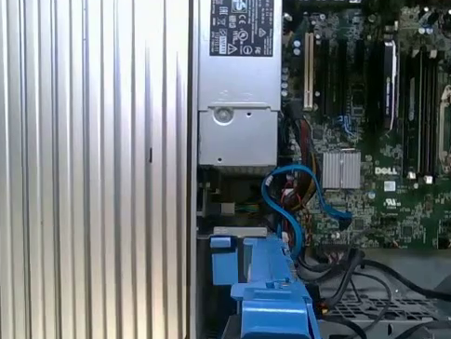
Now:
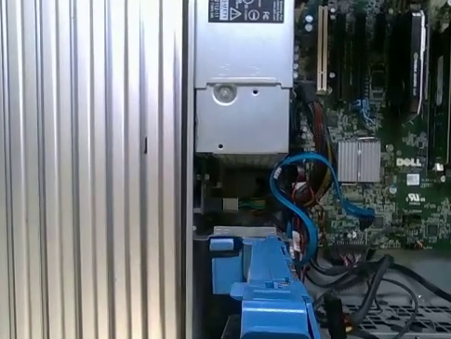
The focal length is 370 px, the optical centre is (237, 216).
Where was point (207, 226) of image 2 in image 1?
[208, 227]
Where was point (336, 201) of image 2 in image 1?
[321, 206]
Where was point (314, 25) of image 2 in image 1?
[301, 50]
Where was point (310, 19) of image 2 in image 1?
[297, 43]
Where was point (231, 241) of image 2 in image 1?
[228, 239]
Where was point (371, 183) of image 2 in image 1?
[352, 189]
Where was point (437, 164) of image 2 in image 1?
[410, 173]
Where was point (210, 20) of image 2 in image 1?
[211, 53]
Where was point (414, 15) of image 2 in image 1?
[386, 44]
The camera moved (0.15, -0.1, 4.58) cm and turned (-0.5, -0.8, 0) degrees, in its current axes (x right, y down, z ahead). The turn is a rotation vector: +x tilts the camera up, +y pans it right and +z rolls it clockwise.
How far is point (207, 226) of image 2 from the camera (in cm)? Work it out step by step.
In image 1: (208, 227)
Lens distortion: small
Without the rotation = (208, 227) rotated by (0.5, 0.8, 0) degrees = (213, 224)
Disparity in x = 213 − 207 = 6 px, too small to triangulate
Depth by eye ≈ 28.7 cm
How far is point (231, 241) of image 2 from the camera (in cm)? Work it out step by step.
In image 1: (228, 239)
Lens distortion: small
Without the rotation = (228, 239) rotated by (0.5, 0.8, 0) degrees = (233, 236)
Disparity in y = 236 − 241 = -5 px, too small to triangulate
Depth by eye ≈ 25.7 cm
